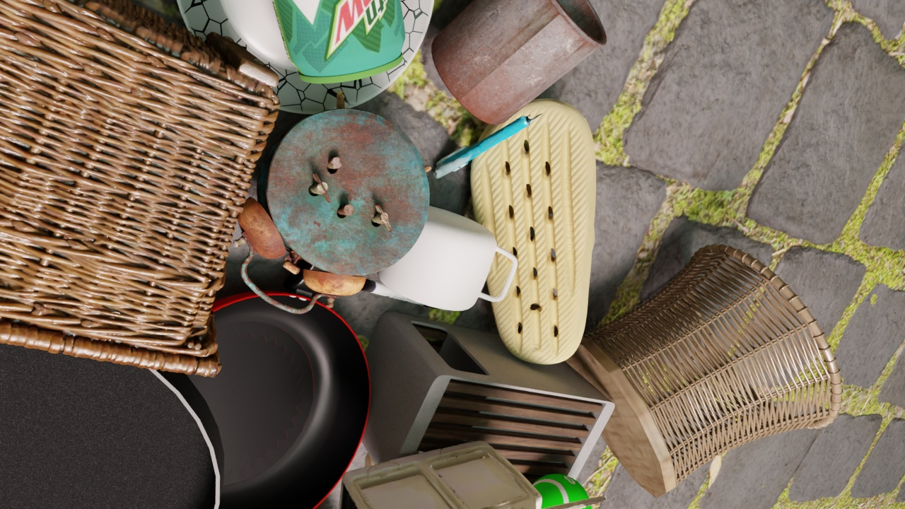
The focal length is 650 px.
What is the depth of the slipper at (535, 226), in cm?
61.7
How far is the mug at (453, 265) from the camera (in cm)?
56.3
